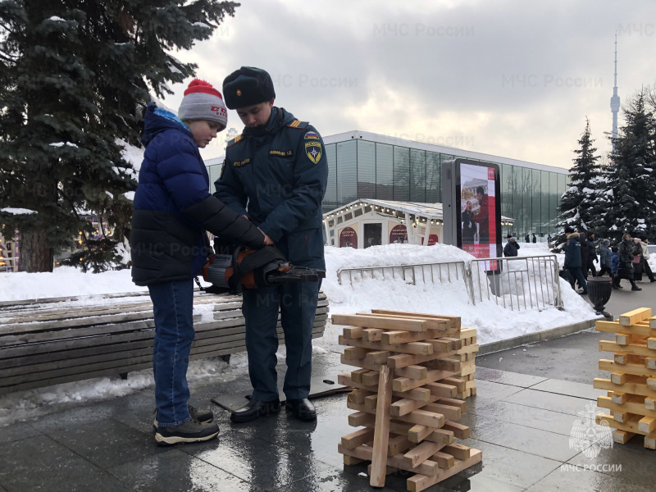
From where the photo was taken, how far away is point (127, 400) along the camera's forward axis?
13.5 ft

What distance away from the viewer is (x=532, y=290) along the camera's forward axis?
11164mm

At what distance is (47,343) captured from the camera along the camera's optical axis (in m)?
3.75

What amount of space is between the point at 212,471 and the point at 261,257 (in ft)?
4.22

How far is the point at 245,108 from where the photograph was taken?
3.63 meters

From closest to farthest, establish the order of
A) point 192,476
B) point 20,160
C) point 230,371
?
point 192,476
point 230,371
point 20,160

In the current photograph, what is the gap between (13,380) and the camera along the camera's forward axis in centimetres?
359

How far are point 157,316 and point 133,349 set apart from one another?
118 centimetres

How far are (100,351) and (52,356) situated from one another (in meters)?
0.35

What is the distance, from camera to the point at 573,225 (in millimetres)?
32469

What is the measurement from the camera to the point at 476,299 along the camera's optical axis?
33.1 ft

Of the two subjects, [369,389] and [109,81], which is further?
[109,81]

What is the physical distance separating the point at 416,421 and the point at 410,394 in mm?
137

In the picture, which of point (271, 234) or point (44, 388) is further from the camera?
point (44, 388)

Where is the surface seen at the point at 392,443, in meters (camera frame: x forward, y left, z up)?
(2.78, -0.35, -1.07)

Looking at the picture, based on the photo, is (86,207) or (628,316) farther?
(86,207)

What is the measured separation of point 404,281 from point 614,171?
28.3 meters

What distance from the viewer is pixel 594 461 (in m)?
2.97

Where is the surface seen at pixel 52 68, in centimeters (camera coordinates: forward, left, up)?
(862, 463, 298)

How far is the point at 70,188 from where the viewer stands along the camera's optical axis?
9273 millimetres

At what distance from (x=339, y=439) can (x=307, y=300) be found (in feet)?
3.24

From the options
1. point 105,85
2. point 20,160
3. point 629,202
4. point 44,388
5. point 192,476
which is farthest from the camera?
point 629,202

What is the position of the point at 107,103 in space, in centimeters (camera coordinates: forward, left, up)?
(1017, 437, 282)
